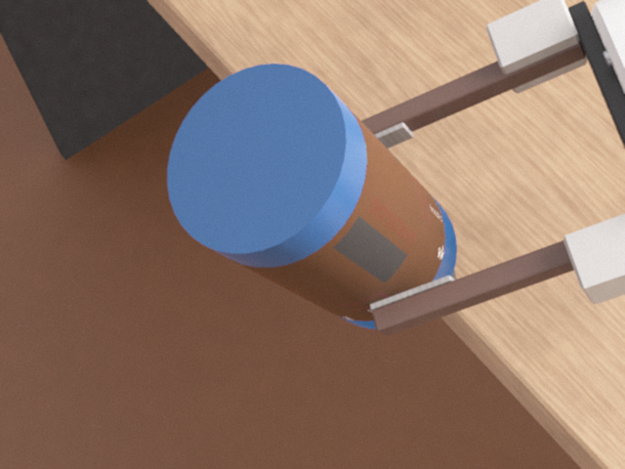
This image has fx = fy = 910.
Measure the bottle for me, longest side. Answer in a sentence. In real life, the bottle is about 9.2 centimetres long.
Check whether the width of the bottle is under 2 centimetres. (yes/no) No.
